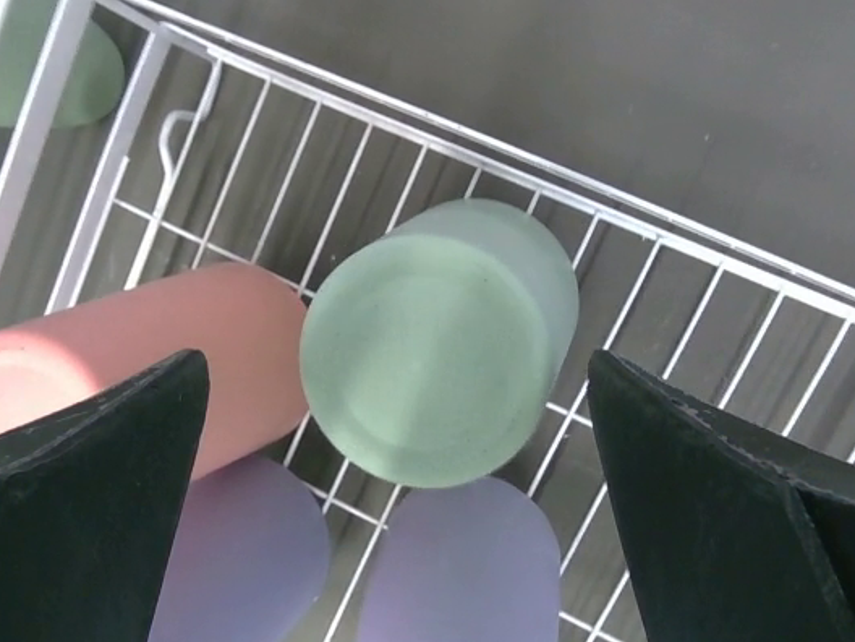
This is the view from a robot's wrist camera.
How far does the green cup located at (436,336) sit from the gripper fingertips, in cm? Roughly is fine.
Estimated at 1 centimetre.
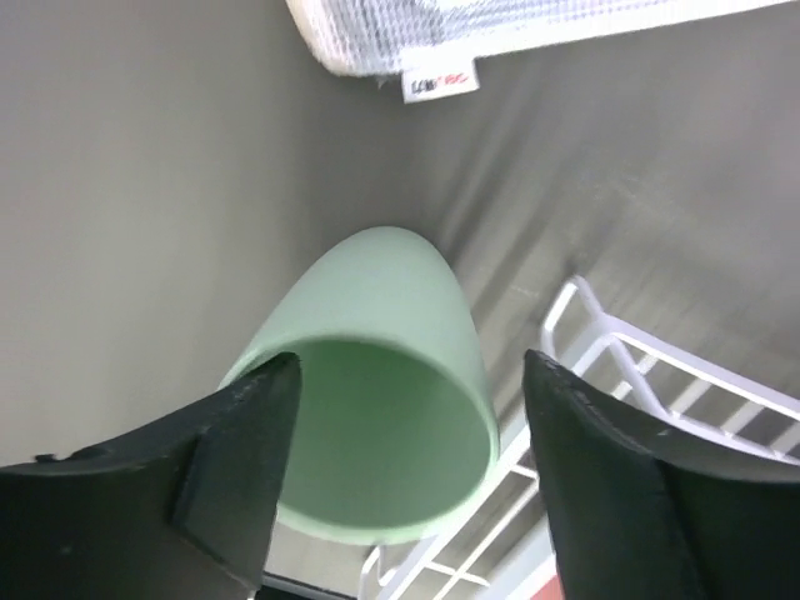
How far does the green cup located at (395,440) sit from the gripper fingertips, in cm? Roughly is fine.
Estimated at 4 centimetres.
